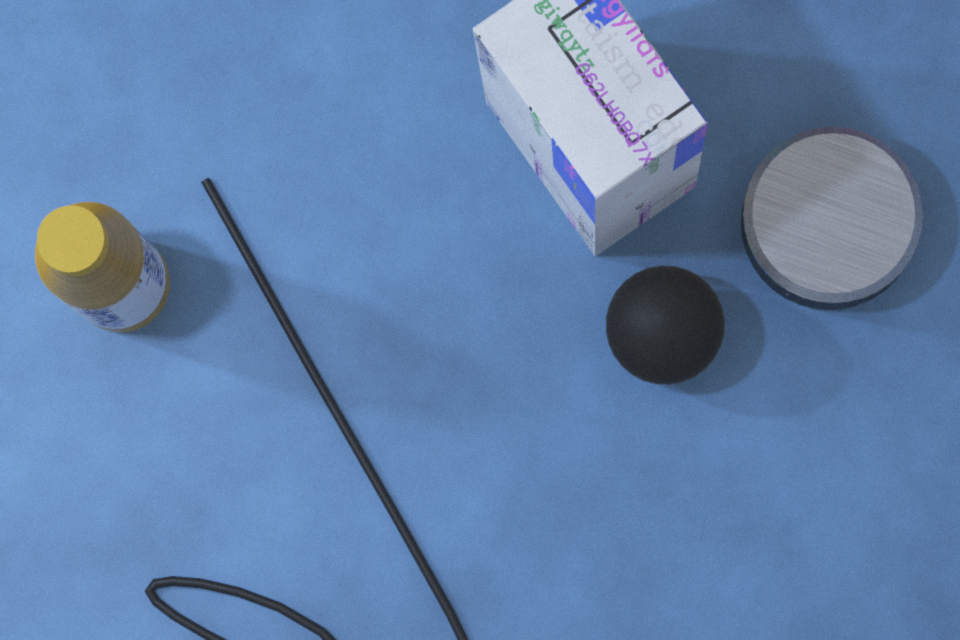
What's the distance to the can at pixel column 831, row 218 from the camera position?
=> 1.41 m
Kindly provide the distance between the box at pixel column 591, row 111 and the can at pixel column 831, row 218.
=> 0.17 m
Compute the depth of the spot at column 787, row 294 in camera coordinates.
=> 1.42 m
